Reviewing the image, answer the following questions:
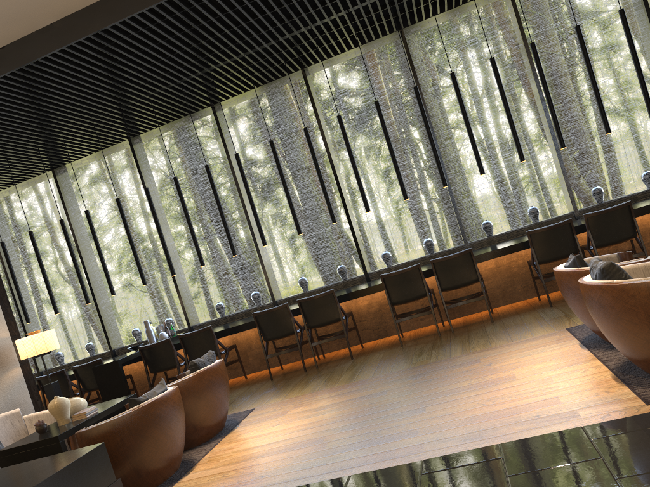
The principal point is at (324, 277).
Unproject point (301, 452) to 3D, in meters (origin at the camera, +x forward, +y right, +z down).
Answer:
(3.69, -0.16, 1.16)

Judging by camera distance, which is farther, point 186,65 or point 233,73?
point 233,73

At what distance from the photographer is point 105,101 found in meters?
7.17

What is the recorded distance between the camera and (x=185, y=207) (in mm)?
7567

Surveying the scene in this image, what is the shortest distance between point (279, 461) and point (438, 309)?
3.47 meters

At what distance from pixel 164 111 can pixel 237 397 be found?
450cm

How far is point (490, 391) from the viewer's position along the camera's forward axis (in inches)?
147

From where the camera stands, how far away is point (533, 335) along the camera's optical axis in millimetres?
4866

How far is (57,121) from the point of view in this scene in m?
7.32

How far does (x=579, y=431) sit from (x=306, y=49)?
6591 millimetres

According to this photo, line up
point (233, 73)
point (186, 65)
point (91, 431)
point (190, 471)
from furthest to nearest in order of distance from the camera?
point (233, 73) > point (186, 65) > point (190, 471) > point (91, 431)

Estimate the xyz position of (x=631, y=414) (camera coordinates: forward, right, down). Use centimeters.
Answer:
(273, 149, 67)

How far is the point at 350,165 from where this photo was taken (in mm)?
8270

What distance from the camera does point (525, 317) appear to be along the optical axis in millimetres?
5727

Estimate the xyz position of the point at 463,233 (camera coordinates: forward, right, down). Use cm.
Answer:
(794, 196, -61)

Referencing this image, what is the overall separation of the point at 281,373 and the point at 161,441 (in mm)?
3103

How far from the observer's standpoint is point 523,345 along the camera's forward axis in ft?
15.2

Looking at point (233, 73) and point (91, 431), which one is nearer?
point (91, 431)

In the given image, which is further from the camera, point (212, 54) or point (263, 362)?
point (263, 362)

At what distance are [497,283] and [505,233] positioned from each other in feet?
4.60

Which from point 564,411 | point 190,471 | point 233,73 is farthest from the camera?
point 233,73

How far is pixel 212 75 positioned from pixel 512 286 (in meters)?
4.78

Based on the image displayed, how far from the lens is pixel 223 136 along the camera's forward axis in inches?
338
